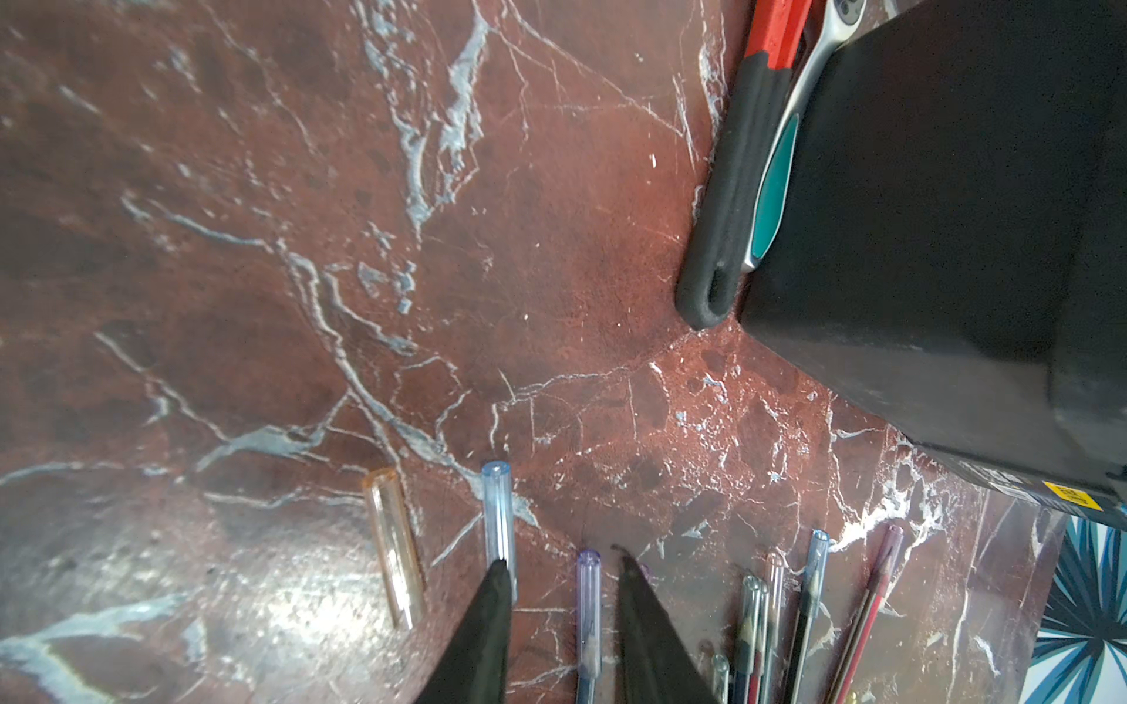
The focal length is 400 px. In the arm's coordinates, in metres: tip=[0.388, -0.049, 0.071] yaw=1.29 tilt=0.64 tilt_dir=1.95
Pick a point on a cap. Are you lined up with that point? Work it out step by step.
Cap: pixel (589, 579)
Spot straight below the gripper: (494, 497)
Error right in the image ≈ 0.042 m
Error up in the image ≈ -0.044 m
Image right, in the arm's axes = (cos(yaw), sin(yaw)) = (cos(1.29), sin(1.29)) = (0.277, 0.961)
Image up, in the arm's axes = (-sin(yaw), cos(yaw)) = (-0.961, 0.277)
Move = error right · image right + error up · image up = 0.042 · (0.277, 0.961) + (-0.044) · (-0.961, 0.277) = (0.054, 0.028) m
New position = tip + move = (0.388, -0.049) + (0.054, 0.028) = (0.442, -0.021) m
Length of the move = √(0.054² + 0.028²) = 0.061 m
Lined up (within 0.02 m)? 0.061 ≥ 0.02, so no
